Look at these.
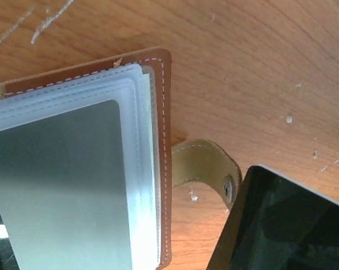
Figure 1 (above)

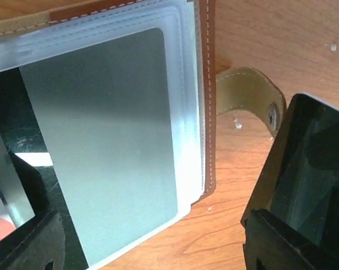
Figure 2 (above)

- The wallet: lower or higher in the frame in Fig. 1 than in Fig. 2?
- Lower.
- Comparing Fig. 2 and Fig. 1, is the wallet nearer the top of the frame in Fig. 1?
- No.
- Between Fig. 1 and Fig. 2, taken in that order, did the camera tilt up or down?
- Down.
